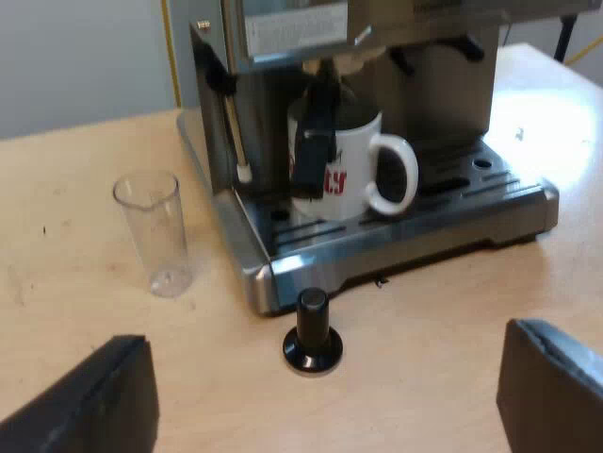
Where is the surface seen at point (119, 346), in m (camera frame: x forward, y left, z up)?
(0.107, 0.035, -0.020)

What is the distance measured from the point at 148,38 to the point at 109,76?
0.10 m

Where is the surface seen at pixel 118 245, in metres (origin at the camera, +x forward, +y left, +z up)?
(0.572, 0.190, -0.005)

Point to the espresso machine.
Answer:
(377,57)

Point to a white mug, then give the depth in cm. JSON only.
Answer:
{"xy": [350, 165], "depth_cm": 47.5}

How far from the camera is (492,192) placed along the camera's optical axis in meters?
0.55

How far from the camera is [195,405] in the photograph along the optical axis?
43.9 centimetres

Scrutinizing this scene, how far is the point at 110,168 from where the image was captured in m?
0.67

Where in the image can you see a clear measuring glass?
(155,231)

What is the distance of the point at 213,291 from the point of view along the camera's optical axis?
0.53m

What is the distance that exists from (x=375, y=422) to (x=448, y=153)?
0.987 ft

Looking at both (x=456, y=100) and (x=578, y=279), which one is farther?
(x=456, y=100)

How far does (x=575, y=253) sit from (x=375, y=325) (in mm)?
225

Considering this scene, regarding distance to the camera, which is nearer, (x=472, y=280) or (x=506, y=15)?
(x=506, y=15)

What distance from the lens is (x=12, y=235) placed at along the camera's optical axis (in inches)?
23.02

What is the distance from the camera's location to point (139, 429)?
109 millimetres

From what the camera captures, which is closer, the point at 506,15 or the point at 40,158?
the point at 506,15

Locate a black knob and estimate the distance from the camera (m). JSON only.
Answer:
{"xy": [312, 330], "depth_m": 0.439}

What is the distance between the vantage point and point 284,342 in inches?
18.62

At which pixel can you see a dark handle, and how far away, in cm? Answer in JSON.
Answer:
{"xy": [316, 142], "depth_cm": 36.3}

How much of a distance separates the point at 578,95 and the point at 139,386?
33.22 inches

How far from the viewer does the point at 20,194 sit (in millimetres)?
634
